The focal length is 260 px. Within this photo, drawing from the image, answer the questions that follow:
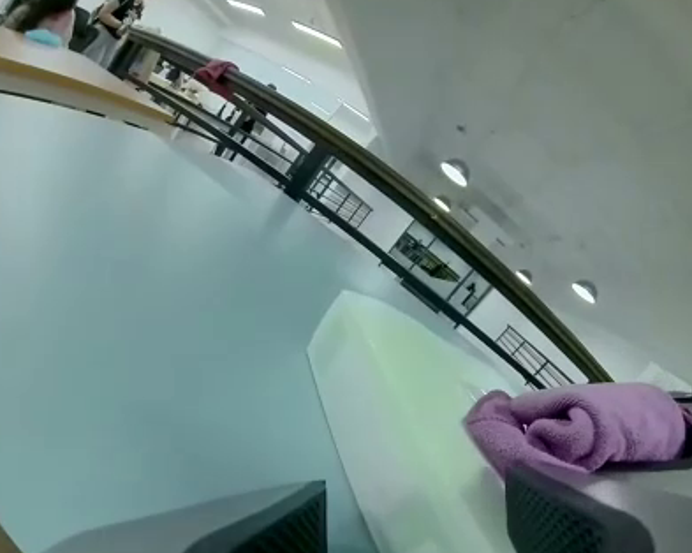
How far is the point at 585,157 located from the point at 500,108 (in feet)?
4.78

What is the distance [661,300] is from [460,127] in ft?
16.58

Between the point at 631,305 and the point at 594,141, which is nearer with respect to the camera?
the point at 594,141

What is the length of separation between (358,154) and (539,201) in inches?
199.95

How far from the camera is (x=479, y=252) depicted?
33.31 inches

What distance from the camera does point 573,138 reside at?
2721mm

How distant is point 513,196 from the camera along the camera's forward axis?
4883 mm

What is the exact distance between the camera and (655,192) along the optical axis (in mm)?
1981

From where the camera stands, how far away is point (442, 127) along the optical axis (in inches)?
193.02

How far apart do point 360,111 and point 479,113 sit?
8.502 ft

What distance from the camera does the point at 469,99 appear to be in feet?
12.38

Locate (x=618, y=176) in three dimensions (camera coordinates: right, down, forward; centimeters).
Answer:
(349.3, -165.0, 242.0)

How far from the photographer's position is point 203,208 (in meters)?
0.35

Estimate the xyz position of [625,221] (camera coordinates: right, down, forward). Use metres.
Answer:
(4.156, -1.179, 2.736)

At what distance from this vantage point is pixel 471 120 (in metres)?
4.15

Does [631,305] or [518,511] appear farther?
[631,305]

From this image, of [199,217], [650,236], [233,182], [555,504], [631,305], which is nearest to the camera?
[555,504]

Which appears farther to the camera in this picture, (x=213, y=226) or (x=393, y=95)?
(x=393, y=95)

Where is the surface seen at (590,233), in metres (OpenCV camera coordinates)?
(4.344, -1.076, 3.635)

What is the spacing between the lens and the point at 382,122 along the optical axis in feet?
15.58

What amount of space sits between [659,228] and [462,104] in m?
3.68

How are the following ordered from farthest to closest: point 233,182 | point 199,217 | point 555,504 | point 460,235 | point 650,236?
1. point 650,236
2. point 460,235
3. point 233,182
4. point 199,217
5. point 555,504

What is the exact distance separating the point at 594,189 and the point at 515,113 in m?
1.68
